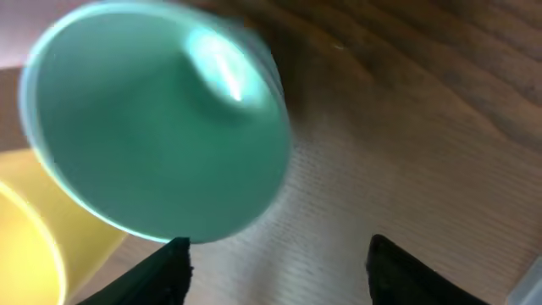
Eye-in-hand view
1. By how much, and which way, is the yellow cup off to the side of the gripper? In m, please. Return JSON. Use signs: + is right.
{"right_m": -0.077}
